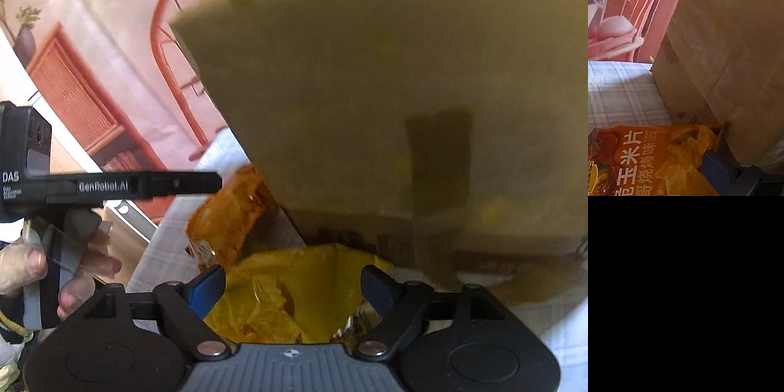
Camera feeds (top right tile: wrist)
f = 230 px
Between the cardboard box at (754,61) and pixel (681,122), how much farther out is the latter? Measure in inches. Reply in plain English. Subtracting the depth of the cardboard box at (754,61) from that of pixel (681,122) gives 3.8 inches.
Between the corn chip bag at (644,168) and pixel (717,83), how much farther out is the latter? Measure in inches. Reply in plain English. Subtracting the depth of the corn chip bag at (644,168) from that of pixel (717,83) gives 2.2 inches.
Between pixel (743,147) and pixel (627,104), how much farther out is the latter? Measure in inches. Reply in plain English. Subtracting the depth of pixel (743,147) from that of pixel (627,104) gives 4.0 inches.
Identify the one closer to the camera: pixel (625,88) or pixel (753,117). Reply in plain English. Comparing pixel (625,88) and pixel (753,117), the smaller distance from the camera belongs to pixel (753,117).
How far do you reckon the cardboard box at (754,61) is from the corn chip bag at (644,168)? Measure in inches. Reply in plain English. The cardboard box at (754,61) and the corn chip bag at (644,168) sit about 4.7 inches from each other.
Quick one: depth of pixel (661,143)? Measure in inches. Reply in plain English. The z-distance from the camera to pixel (661,143) is 7.2 inches.
